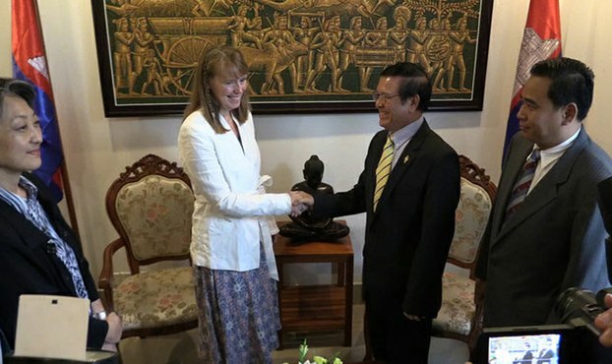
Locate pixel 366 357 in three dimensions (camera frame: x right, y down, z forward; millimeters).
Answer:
(306, 889, 2426)

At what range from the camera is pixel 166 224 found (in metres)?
2.53

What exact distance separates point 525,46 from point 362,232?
1.38m

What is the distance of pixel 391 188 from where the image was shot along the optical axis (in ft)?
5.77

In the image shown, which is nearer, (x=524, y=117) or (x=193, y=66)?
(x=524, y=117)

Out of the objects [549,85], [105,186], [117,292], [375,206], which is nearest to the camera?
[549,85]

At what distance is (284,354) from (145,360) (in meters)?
0.74

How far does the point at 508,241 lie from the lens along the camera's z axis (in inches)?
58.7

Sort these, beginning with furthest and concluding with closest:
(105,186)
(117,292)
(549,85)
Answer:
(105,186) > (117,292) > (549,85)

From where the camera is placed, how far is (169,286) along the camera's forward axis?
7.86 feet

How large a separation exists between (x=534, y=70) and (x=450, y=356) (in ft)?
5.69

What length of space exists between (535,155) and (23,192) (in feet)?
5.13

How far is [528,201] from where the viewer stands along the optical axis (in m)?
1.44

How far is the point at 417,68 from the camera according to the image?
5.79 ft

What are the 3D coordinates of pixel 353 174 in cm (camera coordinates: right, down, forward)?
(29, -4, 287)

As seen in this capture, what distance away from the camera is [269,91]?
2.64 m

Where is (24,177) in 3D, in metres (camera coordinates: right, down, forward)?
(-0.84, -0.01, 1.43)

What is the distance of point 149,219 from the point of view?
8.21 feet

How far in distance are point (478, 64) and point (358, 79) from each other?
0.67 meters

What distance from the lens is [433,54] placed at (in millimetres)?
2637

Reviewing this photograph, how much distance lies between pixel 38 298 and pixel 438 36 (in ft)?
7.65

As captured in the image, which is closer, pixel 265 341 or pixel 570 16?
pixel 265 341

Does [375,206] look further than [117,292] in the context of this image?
No
